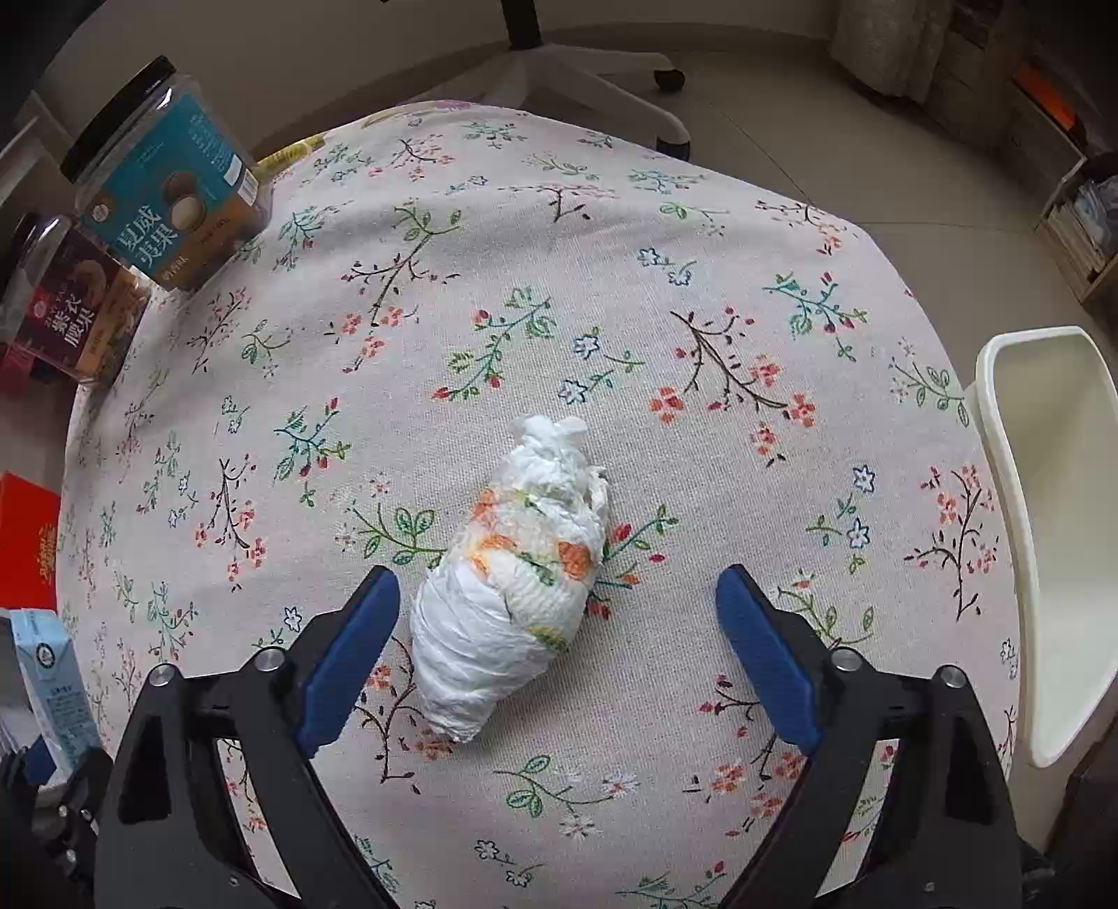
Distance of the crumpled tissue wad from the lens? 9.3 centimetres or so.
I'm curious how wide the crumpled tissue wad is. roughly 3.6 centimetres
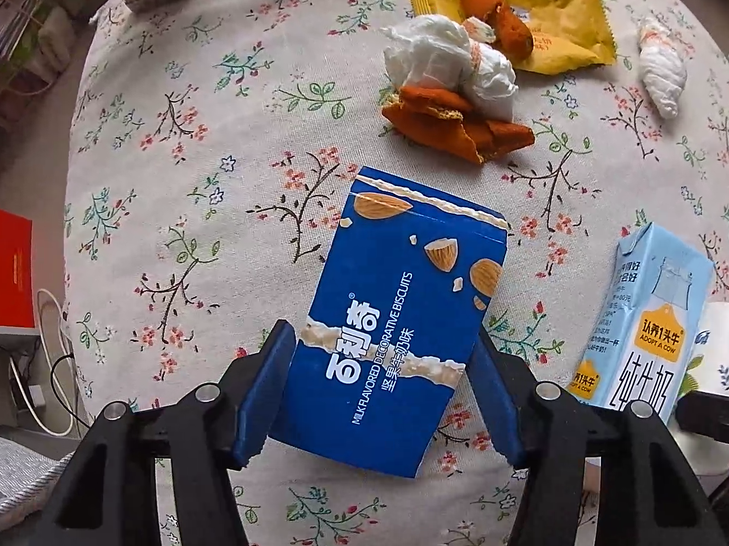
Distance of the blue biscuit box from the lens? 10.2 centimetres or so.
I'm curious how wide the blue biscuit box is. roughly 5.3 centimetres
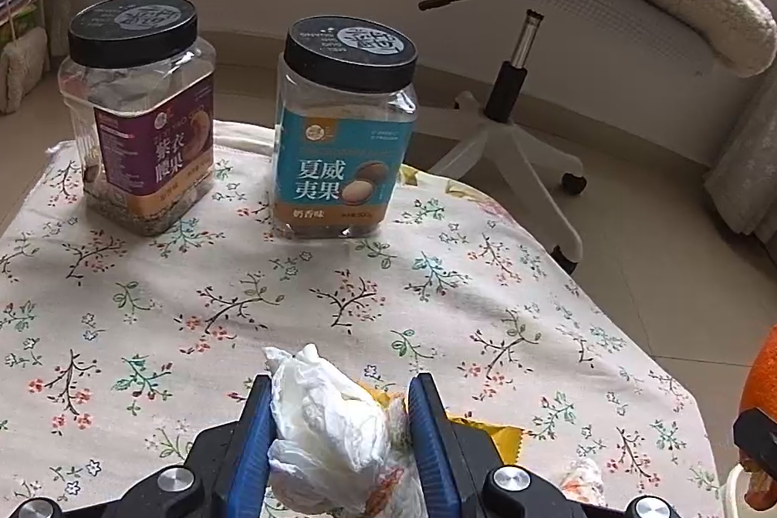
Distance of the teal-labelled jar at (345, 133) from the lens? 30.9 centimetres or so.
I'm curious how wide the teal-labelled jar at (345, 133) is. roughly 9.3 centimetres
